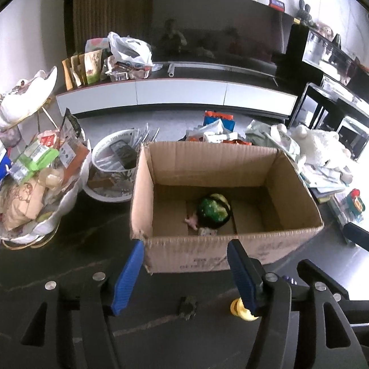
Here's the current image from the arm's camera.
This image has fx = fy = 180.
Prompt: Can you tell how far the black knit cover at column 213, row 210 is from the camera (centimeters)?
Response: 28

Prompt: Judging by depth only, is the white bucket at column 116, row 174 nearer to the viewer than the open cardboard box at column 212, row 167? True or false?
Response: False.

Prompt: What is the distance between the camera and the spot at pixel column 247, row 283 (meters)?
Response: 0.07

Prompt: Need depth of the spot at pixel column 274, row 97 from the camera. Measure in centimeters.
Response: 117

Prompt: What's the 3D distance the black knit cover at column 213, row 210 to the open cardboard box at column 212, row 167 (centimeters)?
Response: 7

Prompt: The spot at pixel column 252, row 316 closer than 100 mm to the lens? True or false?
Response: False.

